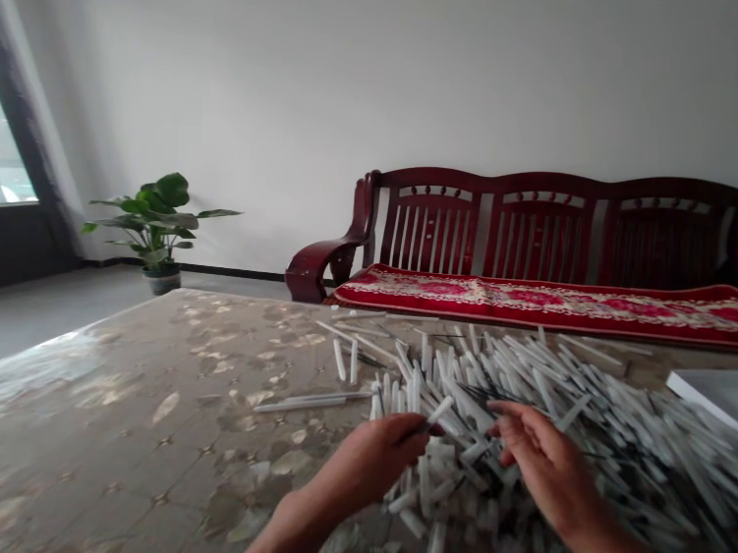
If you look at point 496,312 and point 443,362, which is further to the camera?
point 496,312

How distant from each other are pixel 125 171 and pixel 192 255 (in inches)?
31.14

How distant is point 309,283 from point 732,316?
154.4cm

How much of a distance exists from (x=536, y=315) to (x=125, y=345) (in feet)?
3.272

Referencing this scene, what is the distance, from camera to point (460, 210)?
4.560ft

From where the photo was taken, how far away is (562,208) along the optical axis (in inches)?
49.31

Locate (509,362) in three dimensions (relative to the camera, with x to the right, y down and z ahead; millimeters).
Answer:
(244, 195, 533)

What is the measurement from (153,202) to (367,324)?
177.0 centimetres

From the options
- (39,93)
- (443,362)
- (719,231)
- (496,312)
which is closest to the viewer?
(443,362)

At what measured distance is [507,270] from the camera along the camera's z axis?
54.18 inches

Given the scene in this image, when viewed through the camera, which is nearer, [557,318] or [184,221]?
[557,318]

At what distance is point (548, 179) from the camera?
1227mm

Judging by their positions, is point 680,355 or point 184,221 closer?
point 680,355

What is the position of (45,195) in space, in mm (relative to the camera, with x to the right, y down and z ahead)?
(-2080, -729, 2283)

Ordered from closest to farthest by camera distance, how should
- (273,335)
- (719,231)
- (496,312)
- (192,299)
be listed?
(273,335) < (192,299) < (496,312) < (719,231)

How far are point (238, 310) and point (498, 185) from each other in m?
1.209

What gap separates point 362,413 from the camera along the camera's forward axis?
47.7 cm

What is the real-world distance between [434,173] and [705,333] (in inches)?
48.21

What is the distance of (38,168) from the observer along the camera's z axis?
216.6cm

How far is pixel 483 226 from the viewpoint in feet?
4.484

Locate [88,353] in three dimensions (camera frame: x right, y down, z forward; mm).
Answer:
(-475, 168, 647)

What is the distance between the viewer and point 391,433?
0.327 metres

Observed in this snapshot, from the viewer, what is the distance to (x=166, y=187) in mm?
1747
